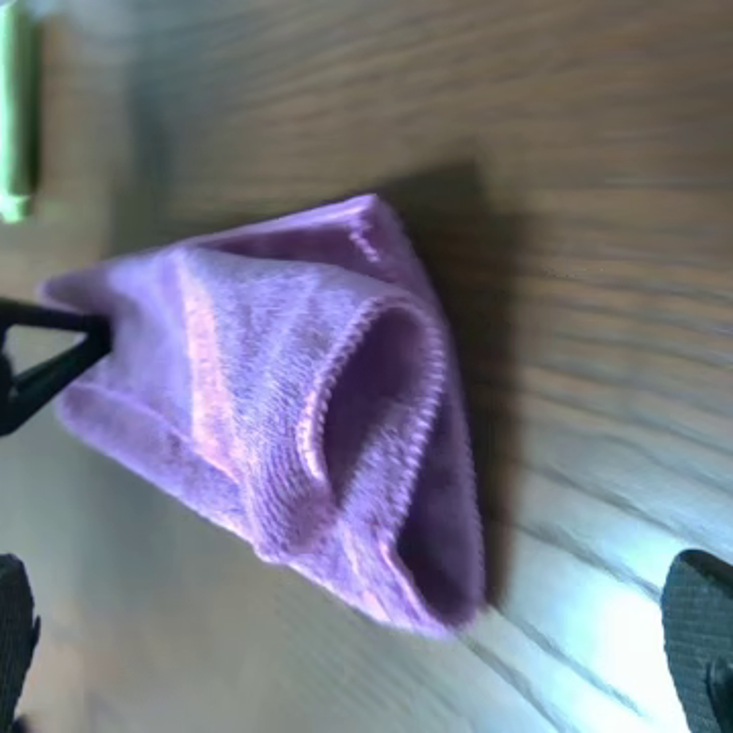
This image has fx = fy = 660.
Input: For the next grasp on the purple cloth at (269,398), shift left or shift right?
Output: left
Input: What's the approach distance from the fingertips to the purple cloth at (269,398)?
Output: 7.5 centimeters
